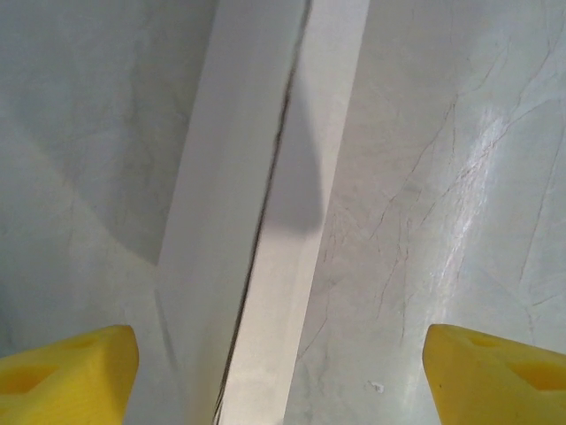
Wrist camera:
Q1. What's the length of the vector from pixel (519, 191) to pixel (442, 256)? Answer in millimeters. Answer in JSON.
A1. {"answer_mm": 63}

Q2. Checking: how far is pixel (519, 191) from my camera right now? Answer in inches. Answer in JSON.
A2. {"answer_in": 8.5}

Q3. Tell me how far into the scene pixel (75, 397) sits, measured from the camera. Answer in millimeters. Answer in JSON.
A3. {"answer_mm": 68}

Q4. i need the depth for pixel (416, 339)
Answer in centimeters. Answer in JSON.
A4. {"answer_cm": 22.0}

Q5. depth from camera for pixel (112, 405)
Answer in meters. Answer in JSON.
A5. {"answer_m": 0.082}

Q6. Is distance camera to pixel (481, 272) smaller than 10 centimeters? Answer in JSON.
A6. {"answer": false}

